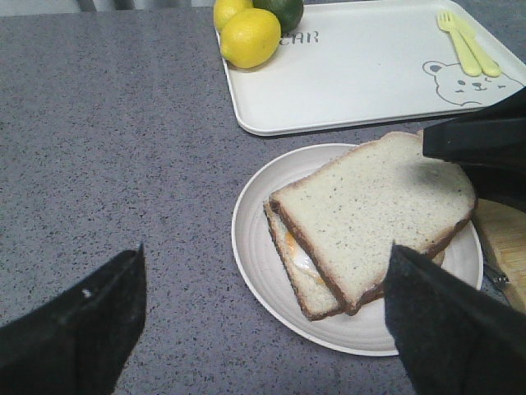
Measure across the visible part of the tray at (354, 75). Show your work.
Physical size ≈ 37.3 cm
Edges: (227, 78), (504, 45)
Size in pixels = √((504 - 227)² + (78 - 45)²) = 279 px
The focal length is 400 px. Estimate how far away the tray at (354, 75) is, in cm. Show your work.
Depth = focal length · physical size / size in pixels = 400 · 37.3 / 279 = 53.5 cm
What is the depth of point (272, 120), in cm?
44.9
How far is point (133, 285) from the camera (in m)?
0.094
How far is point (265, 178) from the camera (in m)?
0.369
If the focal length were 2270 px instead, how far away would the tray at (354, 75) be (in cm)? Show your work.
Depth = focal length · physical size / size in pixels = 2270 · 37.3 / 279 = 303.5 cm
